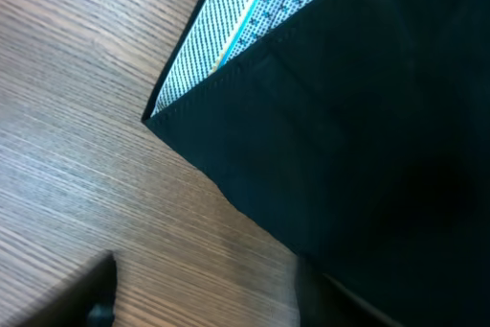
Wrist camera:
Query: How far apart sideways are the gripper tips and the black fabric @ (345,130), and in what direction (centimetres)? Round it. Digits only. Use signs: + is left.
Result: -5
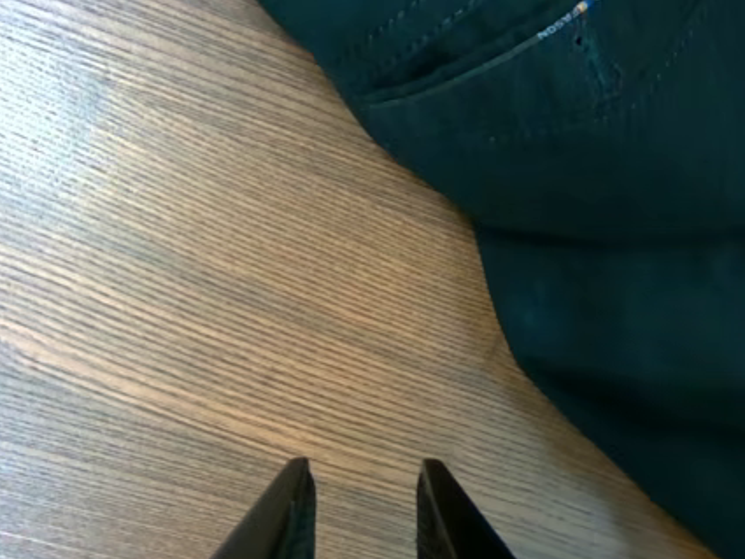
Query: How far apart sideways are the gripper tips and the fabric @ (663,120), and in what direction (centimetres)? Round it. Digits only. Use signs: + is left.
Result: -7
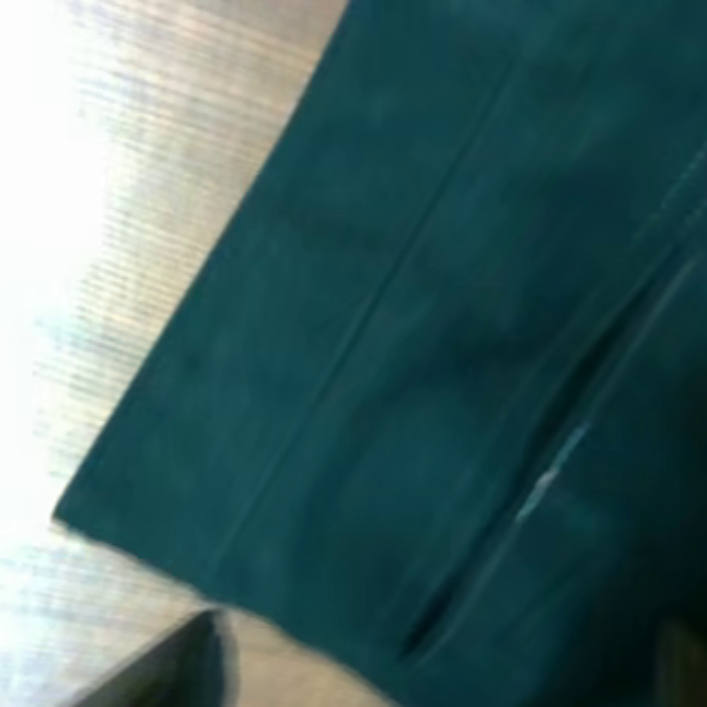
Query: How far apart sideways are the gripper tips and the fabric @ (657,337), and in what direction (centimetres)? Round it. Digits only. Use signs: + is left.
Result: -6
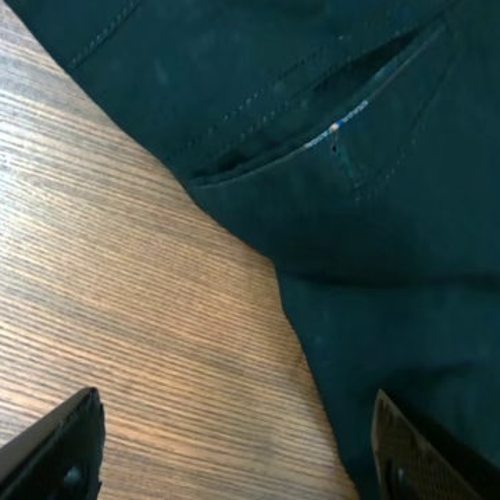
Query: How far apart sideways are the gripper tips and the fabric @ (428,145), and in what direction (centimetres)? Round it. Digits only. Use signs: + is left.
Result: -7
